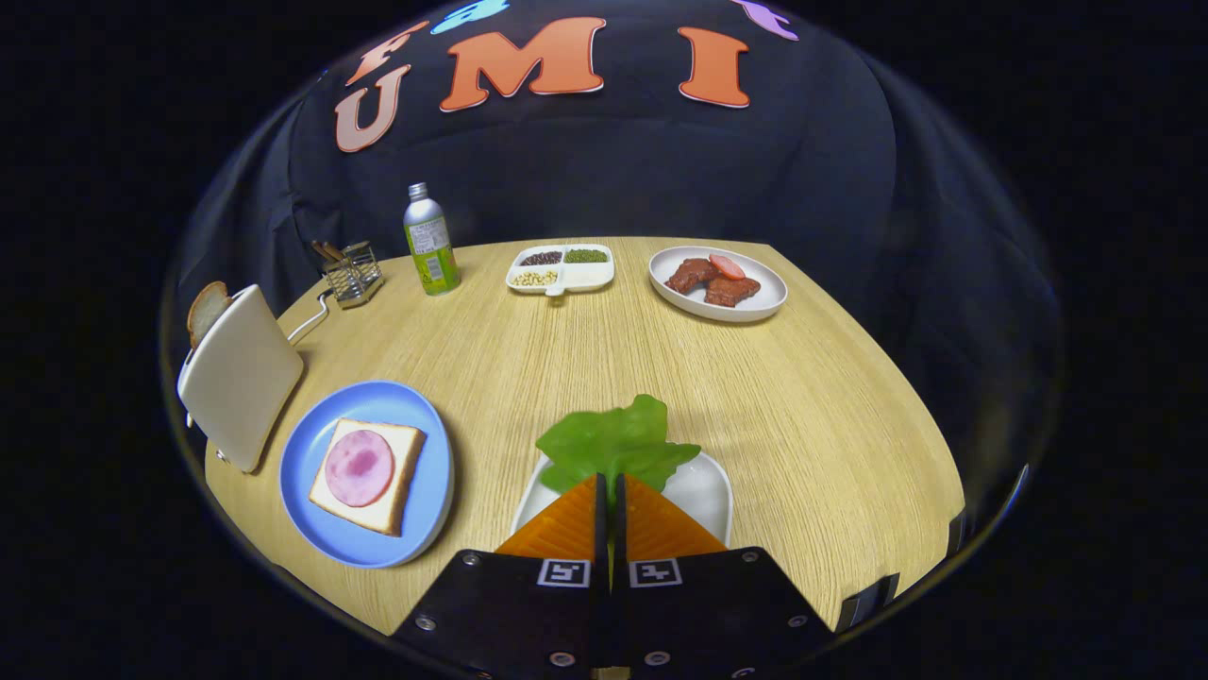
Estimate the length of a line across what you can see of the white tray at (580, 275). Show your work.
True size ~ 16.5 cm
Opposite edges: (508, 272), (614, 267)
Size in the image = sqrt((614 - 508)**2 + (272 - 267)**2) = 106 px
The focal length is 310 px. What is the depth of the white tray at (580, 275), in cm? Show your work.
Depth = focal length * true size / size in the image = 310 * 16.5 / 106 = 48.3 cm
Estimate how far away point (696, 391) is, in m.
0.282
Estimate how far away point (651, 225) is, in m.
0.657
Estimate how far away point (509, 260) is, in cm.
52.9
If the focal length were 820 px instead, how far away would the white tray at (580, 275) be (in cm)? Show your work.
Depth = focal length * true size / size in the image = 820 * 16.5 / 106 = 127.6 cm
